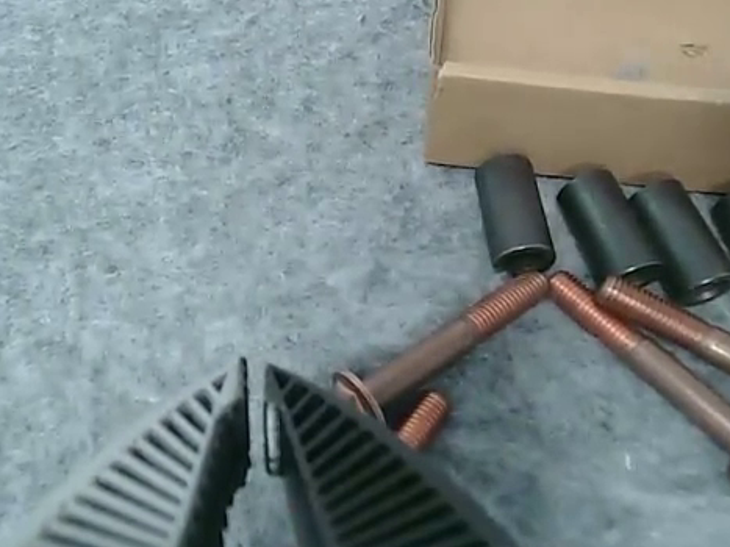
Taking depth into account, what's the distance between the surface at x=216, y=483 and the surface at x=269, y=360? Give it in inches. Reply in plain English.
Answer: Straight-line distance, the surface at x=216, y=483 to the surface at x=269, y=360: 3.2 inches.
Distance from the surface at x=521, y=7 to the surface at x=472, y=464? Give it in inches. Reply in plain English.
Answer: In the real scene, the surface at x=472, y=464 and the surface at x=521, y=7 are separated by 6.4 inches, point to point.
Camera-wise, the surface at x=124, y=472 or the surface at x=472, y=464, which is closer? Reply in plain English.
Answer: Checking the surface at x=124, y=472 against the surface at x=472, y=464, the one with less depth is the surface at x=124, y=472.
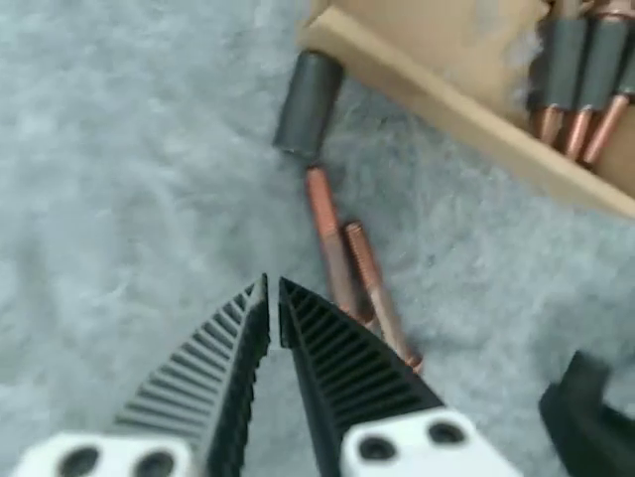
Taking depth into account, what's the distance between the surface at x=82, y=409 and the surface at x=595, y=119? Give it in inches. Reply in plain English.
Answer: Straight-line distance, the surface at x=82, y=409 to the surface at x=595, y=119: 9.3 inches.
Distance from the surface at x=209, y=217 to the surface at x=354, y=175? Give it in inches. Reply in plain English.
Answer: In the real scene, the surface at x=354, y=175 and the surface at x=209, y=217 are separated by 2.3 inches, point to point.
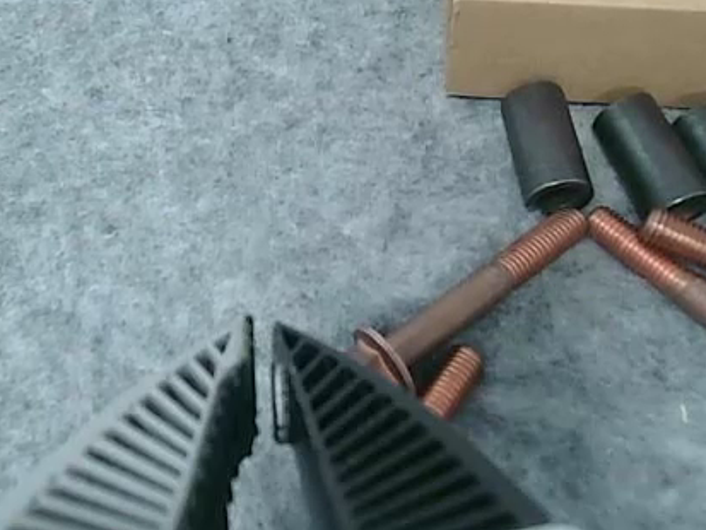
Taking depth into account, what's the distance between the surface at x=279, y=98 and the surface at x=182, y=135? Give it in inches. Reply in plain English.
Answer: Straight-line distance, the surface at x=279, y=98 to the surface at x=182, y=135: 1.2 inches.
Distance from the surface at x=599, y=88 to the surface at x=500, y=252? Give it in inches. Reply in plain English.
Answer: In the real scene, the surface at x=500, y=252 and the surface at x=599, y=88 are separated by 2.2 inches, point to point.
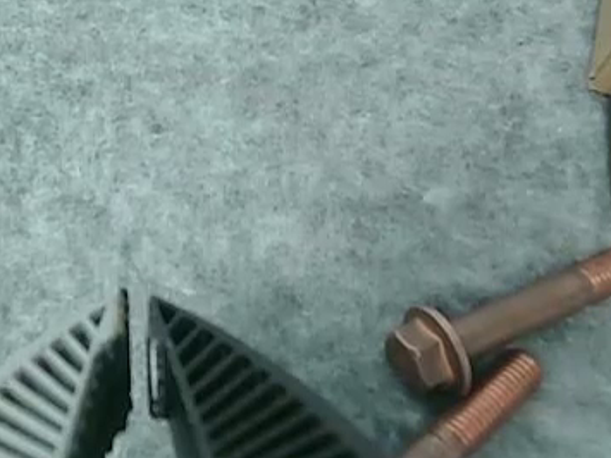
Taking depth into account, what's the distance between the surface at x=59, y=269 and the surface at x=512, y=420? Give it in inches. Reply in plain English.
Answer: Straight-line distance, the surface at x=59, y=269 to the surface at x=512, y=420: 3.9 inches.
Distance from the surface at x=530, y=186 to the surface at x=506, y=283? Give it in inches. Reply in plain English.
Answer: In the real scene, the surface at x=506, y=283 and the surface at x=530, y=186 are separated by 1.0 inches, point to point.
